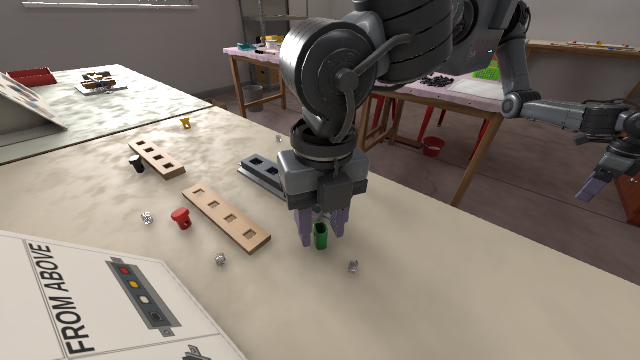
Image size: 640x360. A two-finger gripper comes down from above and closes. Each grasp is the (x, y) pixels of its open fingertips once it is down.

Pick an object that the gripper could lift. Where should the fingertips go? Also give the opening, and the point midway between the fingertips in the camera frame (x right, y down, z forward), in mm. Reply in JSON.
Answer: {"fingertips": [[172, 231], [195, 216]], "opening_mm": 38, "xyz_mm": [-213, 69, 360]}

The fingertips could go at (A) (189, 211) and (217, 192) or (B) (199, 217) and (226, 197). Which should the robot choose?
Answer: B

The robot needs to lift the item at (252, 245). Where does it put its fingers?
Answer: [[204, 225], [237, 204]]

